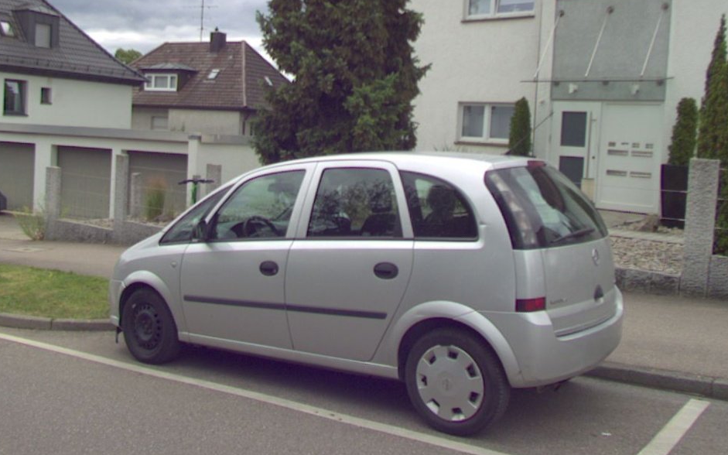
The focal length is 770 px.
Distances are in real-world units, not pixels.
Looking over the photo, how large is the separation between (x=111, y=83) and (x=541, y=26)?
23.3m

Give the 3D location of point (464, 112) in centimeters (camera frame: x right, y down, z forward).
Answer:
(228, -260, 1812)

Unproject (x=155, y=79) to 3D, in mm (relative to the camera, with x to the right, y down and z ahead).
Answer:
(-12471, -8583, 44610)

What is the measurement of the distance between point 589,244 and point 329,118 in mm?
8548

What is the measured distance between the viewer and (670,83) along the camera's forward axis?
14.5 m

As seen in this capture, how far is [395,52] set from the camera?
13.0 meters

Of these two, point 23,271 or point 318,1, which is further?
point 318,1

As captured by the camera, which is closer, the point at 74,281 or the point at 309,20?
the point at 74,281

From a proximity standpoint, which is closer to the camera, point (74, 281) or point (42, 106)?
point (74, 281)

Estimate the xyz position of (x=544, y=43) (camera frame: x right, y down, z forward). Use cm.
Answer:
(359, -361, 1586)

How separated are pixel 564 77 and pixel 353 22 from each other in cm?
539

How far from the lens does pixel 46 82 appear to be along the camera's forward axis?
1222 inches

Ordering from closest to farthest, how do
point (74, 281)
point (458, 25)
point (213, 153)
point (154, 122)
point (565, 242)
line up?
point (565, 242), point (74, 281), point (458, 25), point (213, 153), point (154, 122)

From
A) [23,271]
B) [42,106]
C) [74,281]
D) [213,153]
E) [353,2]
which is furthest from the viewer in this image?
[42,106]

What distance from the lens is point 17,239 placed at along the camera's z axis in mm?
17858

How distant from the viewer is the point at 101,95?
3400cm

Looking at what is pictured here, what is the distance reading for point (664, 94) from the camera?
48.1 feet

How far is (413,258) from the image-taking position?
4595mm

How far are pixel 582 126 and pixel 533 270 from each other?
472 inches

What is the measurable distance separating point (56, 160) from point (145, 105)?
2240 cm

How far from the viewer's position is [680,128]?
14040 mm

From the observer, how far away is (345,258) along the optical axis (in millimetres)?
4846

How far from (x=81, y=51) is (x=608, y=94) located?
2611 centimetres
